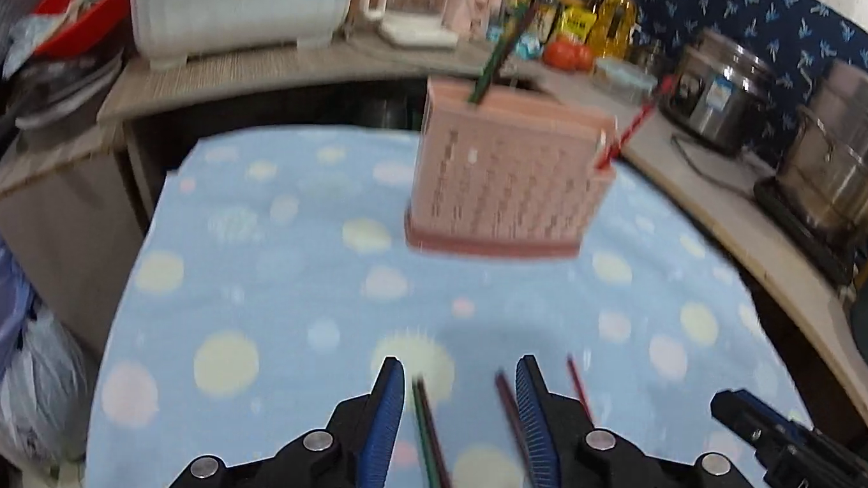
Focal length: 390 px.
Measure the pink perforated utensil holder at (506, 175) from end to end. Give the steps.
Physical size ≈ 15.9 cm
Edges: (500, 257), (527, 92)
Size in the image = √((527 - 500)² + (257 - 92)²) = 167 px
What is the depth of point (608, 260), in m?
0.42
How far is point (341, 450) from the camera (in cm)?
7.4
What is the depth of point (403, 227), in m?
0.38
